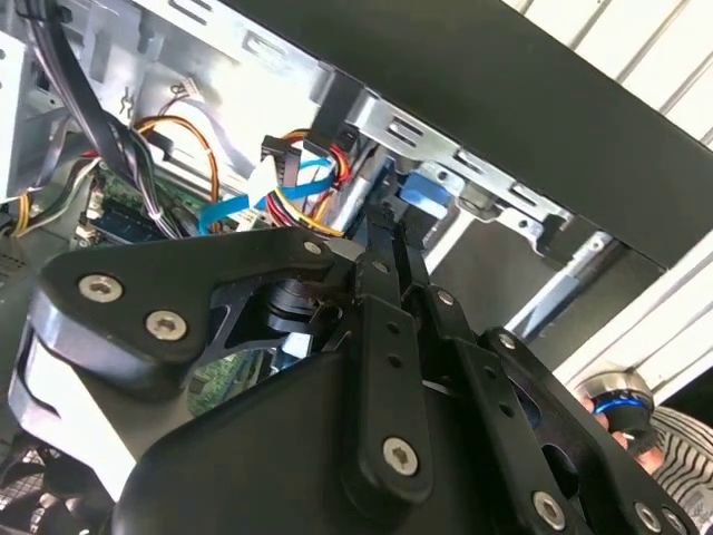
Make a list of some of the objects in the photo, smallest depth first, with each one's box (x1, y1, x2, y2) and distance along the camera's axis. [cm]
- black cable connector: [261, 136, 301, 187], 16.4 cm
- multicolored wire bundle: [265, 129, 351, 237], 16.8 cm
- black cable bundle: [17, 0, 185, 239], 20.1 cm
- multicolored wire bundle: [136, 115, 219, 203], 28.7 cm
- multicolored wire bundle: [13, 193, 31, 237], 30.1 cm
- green circuit board: [98, 169, 207, 214], 31.8 cm
- black cooling fan: [0, 434, 114, 535], 33.1 cm
- green circuit board: [188, 350, 268, 416], 42.1 cm

